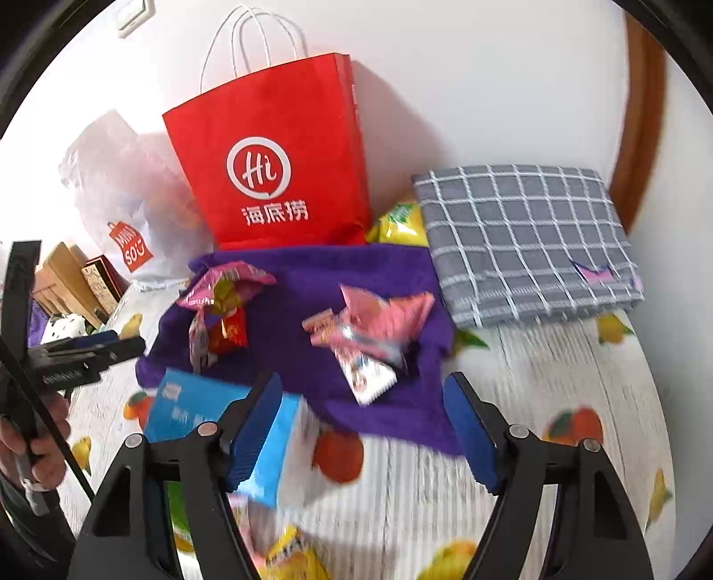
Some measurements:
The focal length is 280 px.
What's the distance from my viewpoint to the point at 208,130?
Roughly 0.235 metres
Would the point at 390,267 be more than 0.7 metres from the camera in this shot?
No
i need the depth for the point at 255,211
Roughly 0.328 metres
